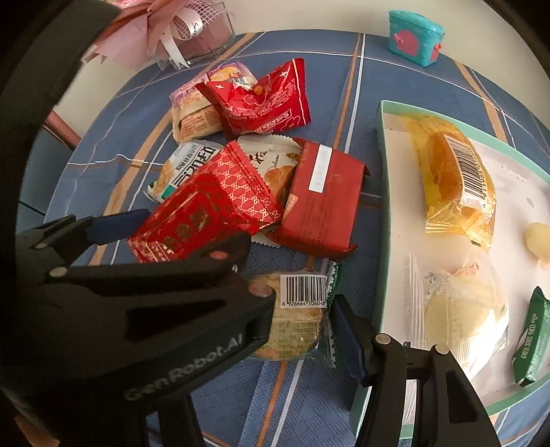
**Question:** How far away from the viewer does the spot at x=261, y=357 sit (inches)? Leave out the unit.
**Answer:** 3.9

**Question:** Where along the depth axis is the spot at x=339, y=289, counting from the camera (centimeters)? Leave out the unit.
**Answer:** 12.3

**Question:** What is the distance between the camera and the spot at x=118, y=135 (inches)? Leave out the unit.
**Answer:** 9.5

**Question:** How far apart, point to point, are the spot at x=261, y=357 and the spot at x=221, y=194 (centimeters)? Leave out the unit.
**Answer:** 9.5

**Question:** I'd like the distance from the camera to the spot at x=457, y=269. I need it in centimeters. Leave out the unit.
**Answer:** 10.7

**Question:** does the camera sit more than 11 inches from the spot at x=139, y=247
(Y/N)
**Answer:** N

